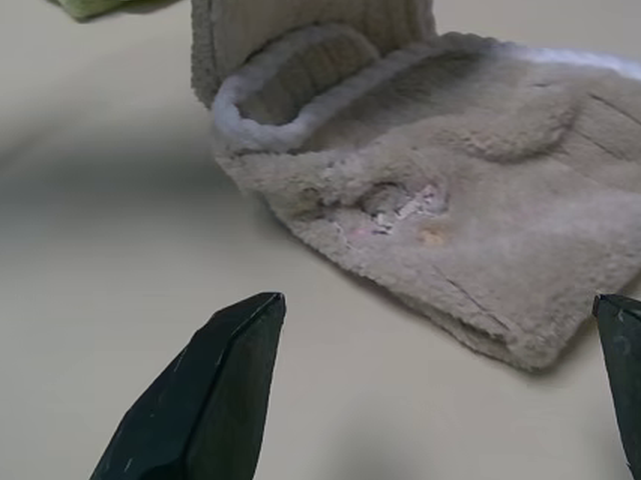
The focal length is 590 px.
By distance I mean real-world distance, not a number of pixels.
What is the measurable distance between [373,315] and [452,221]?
40 millimetres

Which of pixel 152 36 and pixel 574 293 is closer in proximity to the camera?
pixel 574 293

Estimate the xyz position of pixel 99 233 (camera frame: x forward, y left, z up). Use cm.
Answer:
(23.1, 8.3, 0.2)

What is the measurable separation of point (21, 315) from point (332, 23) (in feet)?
0.494

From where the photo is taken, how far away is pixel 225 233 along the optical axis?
22.5 centimetres

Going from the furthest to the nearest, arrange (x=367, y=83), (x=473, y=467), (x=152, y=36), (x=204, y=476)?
(x=152, y=36)
(x=367, y=83)
(x=473, y=467)
(x=204, y=476)

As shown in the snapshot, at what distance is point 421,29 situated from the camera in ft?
0.776

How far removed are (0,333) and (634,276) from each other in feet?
0.688

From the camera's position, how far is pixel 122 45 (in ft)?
1.030

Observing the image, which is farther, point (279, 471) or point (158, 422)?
point (279, 471)

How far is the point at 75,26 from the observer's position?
333 millimetres

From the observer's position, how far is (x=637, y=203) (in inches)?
7.23

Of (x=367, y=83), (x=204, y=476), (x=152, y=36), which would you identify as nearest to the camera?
(x=204, y=476)

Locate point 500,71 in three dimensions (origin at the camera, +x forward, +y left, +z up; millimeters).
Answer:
(208, -64, 60)

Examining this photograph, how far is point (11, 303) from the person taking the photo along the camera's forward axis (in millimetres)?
211

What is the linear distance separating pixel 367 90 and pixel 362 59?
0.67 inches

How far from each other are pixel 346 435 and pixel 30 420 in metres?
0.094

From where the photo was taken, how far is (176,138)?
10.43 inches

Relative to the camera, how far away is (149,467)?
8.0 cm

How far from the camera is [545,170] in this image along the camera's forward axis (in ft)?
0.621

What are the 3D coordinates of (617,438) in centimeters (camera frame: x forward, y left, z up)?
(15.5, -8.3, -5.5)

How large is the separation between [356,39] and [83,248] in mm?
128

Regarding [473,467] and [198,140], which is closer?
[473,467]
